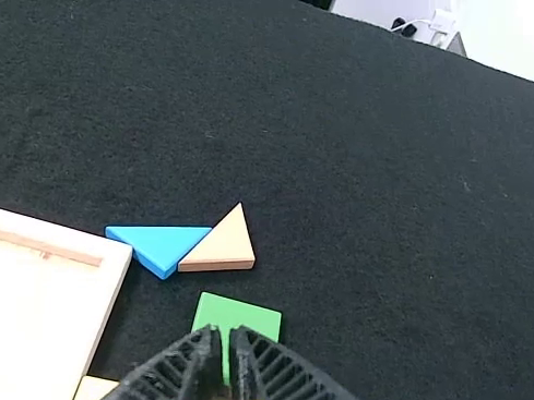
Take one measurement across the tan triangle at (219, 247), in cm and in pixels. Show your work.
True span ≈ 2.1 cm
Edges: (207, 235), (241, 268)
Apparent span = √((241 − 207)² + (268 − 235)²) = 47 px
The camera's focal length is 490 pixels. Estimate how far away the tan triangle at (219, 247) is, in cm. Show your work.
Distance = focal length × true span ÷ apparent span = 490 × 2.1 ÷ 47 = 21.9 cm
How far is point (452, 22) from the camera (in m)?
0.752
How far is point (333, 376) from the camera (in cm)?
20.4
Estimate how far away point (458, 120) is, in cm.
32.0
